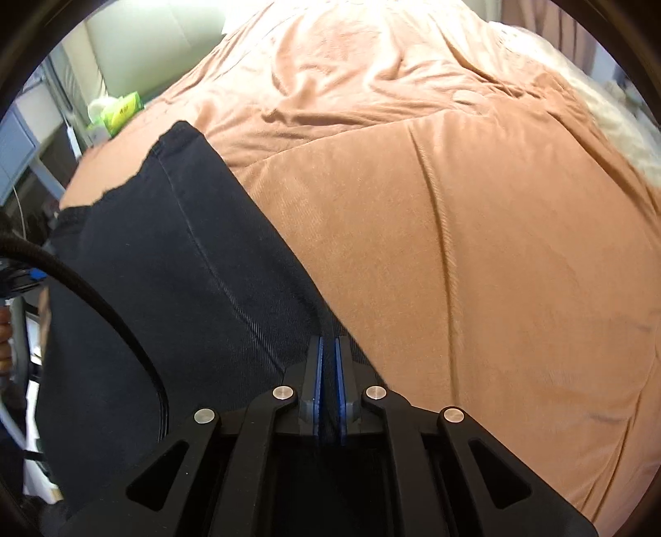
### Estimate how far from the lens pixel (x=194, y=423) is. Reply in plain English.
That's 5.9 cm.

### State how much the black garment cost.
The photo can't show what the black garment cost, as no price is visible.

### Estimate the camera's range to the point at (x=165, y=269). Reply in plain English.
That's 14.7 cm.

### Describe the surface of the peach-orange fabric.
It is a plain peach-orange with no print, marked by wrinkles and raised seam-like lines.

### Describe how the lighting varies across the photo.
The top of the scene is brightly lit and looks washed out, while the gripper and black fabric at the bottom are much darker.

